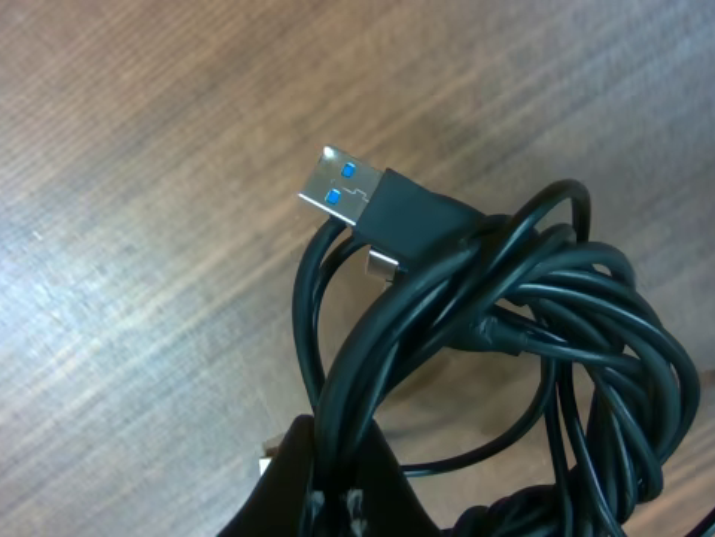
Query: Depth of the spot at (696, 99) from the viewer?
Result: 153 millimeters, roughly.
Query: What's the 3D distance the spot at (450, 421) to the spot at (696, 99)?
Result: My estimate is 128 millimeters.
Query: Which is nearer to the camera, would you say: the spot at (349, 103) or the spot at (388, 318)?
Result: Pretty sure it's the spot at (388, 318).
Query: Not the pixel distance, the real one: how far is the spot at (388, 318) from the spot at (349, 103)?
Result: Estimated: 85 millimeters.
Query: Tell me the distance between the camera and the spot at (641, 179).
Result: 156 millimeters, roughly.
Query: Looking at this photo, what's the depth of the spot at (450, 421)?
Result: Approximately 165 millimeters.
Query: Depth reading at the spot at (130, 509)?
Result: I'd say 161 millimeters.
